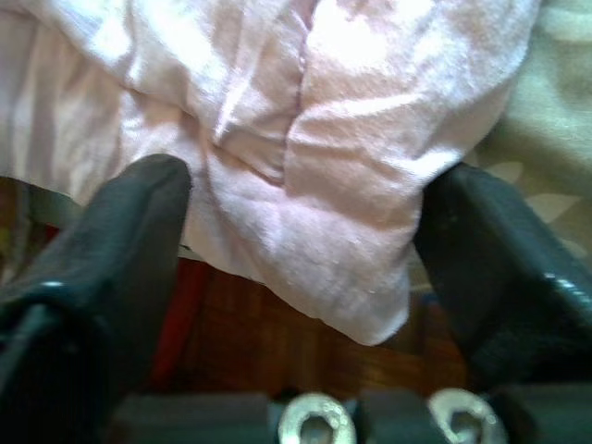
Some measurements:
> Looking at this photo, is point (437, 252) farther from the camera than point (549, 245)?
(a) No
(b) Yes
b
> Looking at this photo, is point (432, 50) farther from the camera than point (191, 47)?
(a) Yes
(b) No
b
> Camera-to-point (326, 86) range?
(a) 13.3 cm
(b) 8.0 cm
b
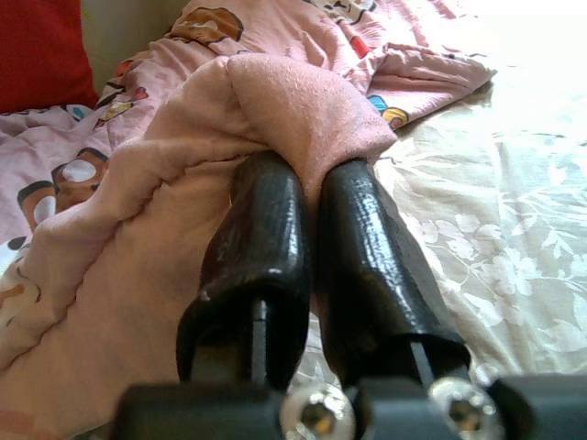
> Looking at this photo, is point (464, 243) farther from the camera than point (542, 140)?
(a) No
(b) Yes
a
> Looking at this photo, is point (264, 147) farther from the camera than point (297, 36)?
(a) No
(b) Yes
a
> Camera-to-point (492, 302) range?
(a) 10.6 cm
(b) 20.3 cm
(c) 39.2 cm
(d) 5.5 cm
c
